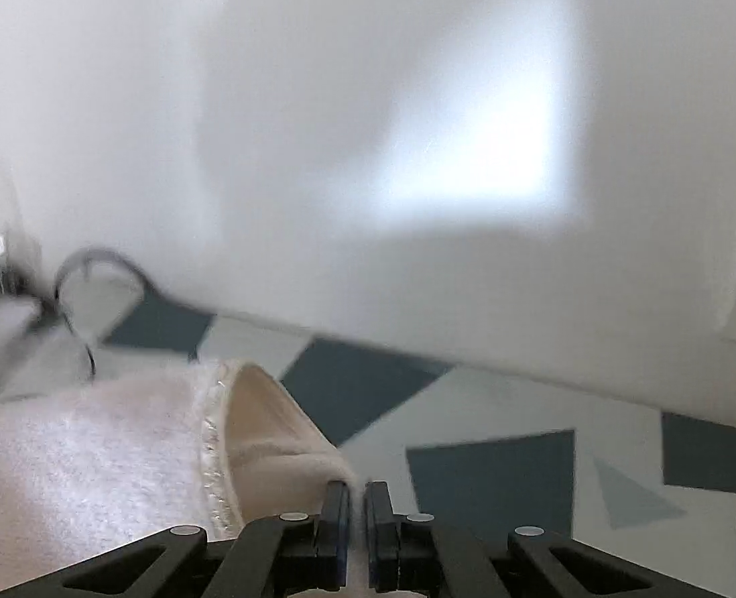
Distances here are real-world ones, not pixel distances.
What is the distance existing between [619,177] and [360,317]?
22.0 cm

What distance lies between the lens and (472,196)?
0.327 m

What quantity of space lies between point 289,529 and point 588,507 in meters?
0.221

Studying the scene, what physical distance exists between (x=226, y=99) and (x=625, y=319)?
0.336m

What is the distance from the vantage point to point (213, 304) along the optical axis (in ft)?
1.479

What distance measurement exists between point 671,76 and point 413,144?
177mm

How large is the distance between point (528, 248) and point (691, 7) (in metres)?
0.204

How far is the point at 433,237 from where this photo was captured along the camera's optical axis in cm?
34.9

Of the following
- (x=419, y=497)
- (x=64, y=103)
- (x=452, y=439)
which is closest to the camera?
(x=419, y=497)

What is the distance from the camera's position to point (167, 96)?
1.236ft

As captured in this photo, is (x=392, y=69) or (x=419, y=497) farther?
(x=392, y=69)

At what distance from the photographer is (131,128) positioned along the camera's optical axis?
0.403m

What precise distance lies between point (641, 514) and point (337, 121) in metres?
0.318

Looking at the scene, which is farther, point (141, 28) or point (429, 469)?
point (141, 28)

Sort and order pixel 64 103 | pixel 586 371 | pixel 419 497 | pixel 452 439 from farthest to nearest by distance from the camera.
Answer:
pixel 64 103
pixel 586 371
pixel 452 439
pixel 419 497

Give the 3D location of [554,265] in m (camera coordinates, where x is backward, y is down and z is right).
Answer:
(-0.324, -0.025, 0.125)

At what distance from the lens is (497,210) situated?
0.324 m

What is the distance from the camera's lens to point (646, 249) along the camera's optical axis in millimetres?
294

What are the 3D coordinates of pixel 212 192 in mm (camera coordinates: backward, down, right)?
(-403, -92, -129)

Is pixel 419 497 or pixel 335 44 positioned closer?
pixel 419 497

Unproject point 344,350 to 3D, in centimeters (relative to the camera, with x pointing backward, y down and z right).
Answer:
(-38.2, 3.9, -1.8)

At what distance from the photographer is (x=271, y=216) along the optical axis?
15.40 inches

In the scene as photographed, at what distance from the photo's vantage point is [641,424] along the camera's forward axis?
30.2 centimetres
